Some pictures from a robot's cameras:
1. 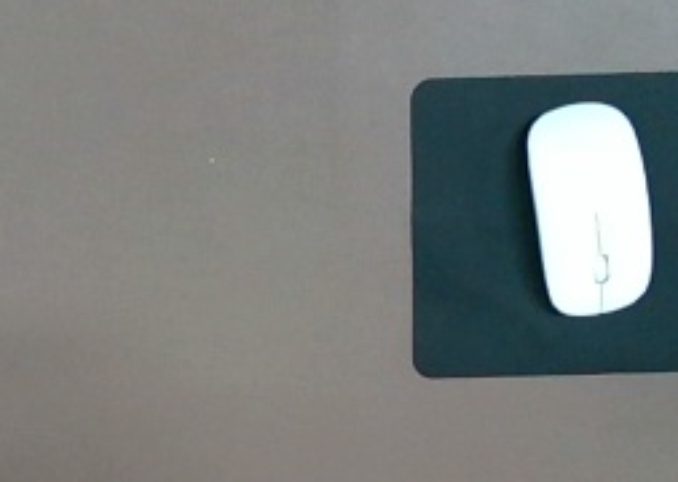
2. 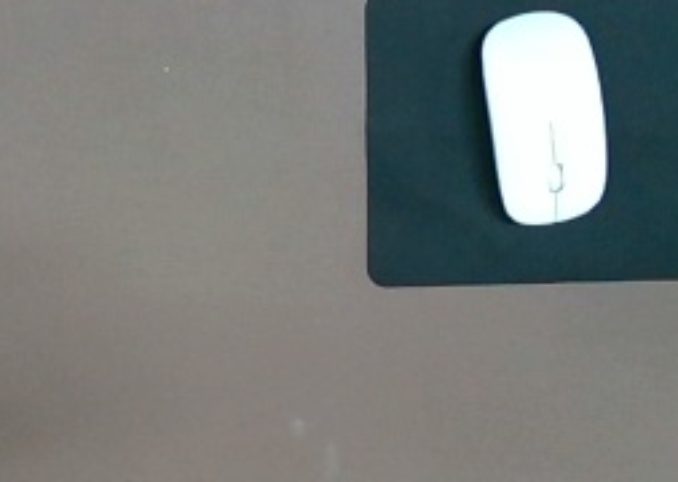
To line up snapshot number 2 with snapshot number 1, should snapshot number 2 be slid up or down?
down
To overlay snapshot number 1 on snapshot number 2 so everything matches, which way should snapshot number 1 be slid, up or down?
up
